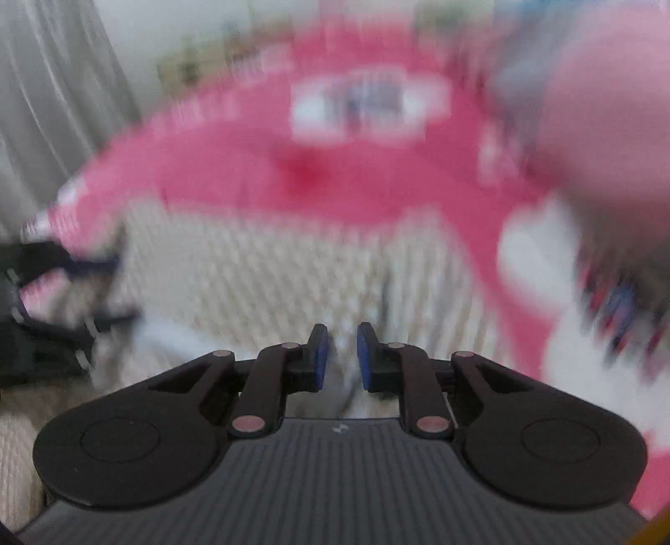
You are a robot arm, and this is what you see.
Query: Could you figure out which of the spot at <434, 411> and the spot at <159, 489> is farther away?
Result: spot at <434, 411>
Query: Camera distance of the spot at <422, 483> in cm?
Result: 4.5
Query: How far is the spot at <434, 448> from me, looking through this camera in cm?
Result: 5.3
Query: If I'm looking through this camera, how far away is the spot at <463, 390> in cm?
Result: 7.4
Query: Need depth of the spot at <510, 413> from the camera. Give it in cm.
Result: 5.7
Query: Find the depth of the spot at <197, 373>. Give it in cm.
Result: 7.9
